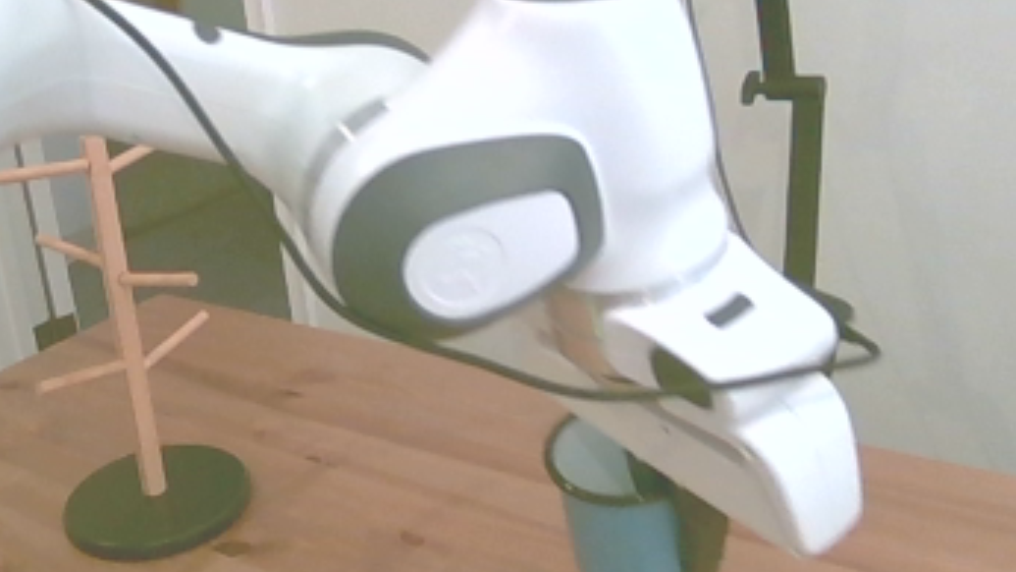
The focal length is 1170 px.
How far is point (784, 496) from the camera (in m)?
0.468
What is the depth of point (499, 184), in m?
0.431
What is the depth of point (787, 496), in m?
0.467
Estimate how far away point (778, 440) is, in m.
0.462
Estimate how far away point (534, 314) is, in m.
0.594
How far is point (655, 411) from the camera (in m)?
0.535
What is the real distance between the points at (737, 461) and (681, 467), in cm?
4.6
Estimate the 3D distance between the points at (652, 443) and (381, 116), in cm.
22.0
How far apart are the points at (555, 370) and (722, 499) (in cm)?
11.2
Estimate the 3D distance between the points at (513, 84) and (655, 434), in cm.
20.3
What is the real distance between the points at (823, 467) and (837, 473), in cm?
1.0
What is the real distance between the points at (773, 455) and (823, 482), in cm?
2.9
